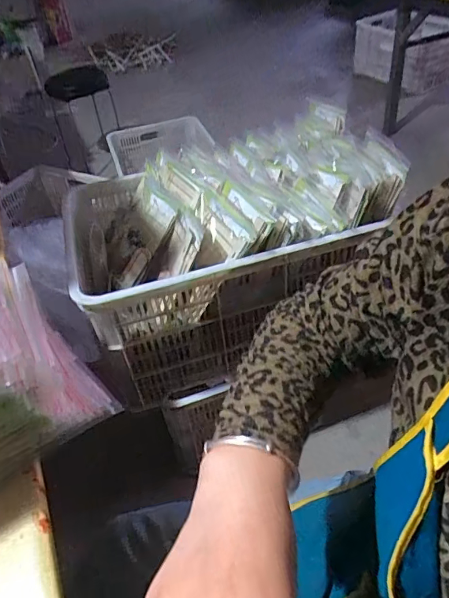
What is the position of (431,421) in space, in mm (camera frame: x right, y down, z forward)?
(130, 77, 284)

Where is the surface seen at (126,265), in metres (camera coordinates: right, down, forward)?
(-0.188, -0.065, 0.861)

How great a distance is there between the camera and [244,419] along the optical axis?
318 mm

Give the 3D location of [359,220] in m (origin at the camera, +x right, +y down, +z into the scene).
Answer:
(0.239, -0.138, 0.796)

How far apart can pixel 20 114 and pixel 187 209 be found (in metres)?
2.065

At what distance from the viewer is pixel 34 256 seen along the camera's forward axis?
1.324 m

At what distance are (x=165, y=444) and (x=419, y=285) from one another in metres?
0.814

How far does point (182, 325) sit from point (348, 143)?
476 millimetres

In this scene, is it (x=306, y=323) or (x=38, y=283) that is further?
(x=38, y=283)

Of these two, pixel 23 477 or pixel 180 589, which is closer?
pixel 180 589

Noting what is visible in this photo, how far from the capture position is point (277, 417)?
327 mm

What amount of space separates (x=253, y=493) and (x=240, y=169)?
0.762 m

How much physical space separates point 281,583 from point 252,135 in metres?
0.979

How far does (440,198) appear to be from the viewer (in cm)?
29.7

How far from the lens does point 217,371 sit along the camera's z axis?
95.5cm

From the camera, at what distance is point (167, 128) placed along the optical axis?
2.017 metres

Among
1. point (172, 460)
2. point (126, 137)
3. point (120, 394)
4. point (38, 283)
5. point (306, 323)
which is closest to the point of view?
point (306, 323)

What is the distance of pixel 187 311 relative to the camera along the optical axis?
0.817 metres

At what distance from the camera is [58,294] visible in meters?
1.408

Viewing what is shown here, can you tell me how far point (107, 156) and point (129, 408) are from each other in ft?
5.855

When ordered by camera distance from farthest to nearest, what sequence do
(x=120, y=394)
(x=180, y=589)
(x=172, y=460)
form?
(x=172, y=460), (x=120, y=394), (x=180, y=589)

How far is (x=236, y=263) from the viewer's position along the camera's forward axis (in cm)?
76.2

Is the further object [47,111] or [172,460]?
[47,111]
